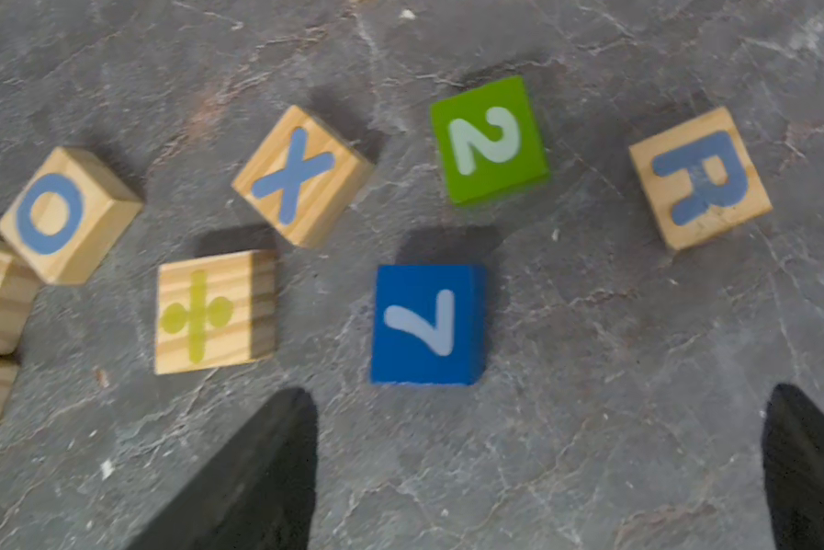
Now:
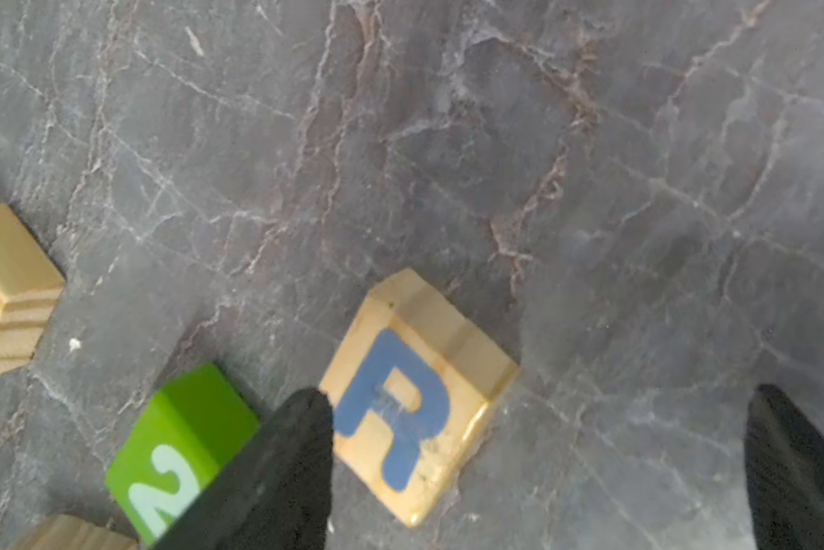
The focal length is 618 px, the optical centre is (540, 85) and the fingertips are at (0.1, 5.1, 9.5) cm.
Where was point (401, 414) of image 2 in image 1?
[706, 182]
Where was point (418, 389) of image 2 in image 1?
[727, 174]
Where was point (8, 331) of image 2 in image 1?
out of view
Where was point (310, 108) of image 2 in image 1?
out of view
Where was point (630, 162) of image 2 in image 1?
out of view
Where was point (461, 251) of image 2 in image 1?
[758, 128]
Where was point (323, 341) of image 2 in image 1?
[622, 122]
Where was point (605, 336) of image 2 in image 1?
out of view
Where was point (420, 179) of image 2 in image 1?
[754, 74]
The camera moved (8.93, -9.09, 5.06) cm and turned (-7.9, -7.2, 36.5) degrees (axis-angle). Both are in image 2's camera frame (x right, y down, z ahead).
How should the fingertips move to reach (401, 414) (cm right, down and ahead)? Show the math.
Same point in image 1: (706, 182)
Lens distortion: small
With the camera's turn undone = (706, 182) rotated by (7.9, 7.2, -36.5) degrees = (788, -43)
Parallax in y = -43 - 414 = -457 px
Pixels from centre = -43 - 85 = -128 px
Depth = (focal length · move down - pixels from centre · move ahead) / parallax = (618 · (-9.09) - (-128) · 5.06) / (-457) = (-5617.62 - (-647.68)) / (-457) = -4969.94 / (-457) = 10.9 cm
Right of the camera ≈ -2.5 cm
Down from the camera ≈ 5.4 cm
Offset = (right, down, depth) - fingertips = (-2.5, 5.4, 10.9) - (0.1, 5.1, 9.5) = (-2.6, 0.3, 1.4) cm
Between the fingers? maybe
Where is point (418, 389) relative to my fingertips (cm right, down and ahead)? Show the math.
Same point in image 1: (727, 174)
Lens distortion: small
With the camera's turn undone = (727, 174) rotated by (7.9, 7.2, -36.5) degrees = (802, -64)
Parallax in y = -64 - 389 = -453 px
Pixels from centre = -64 - 85 = -149 px
Depth = (focal length · move down - pixels from centre · move ahead) / parallax = (618 · (-9.09) - (-149) · 5.06) / (-453) = (-5617.62 - (-753.94)) / (-453) = -4863.68 / (-453) = 10.7 cm
Right of the camera ≈ -2.1 cm
Down from the camera ≈ 5.0 cm
Offset = (right, down, depth) - fingertips = (-2.1, 5.0, 10.7) - (0.1, 5.1, 9.5) = (-2.2, -0.1, 1.2) cm
Between the fingers? maybe
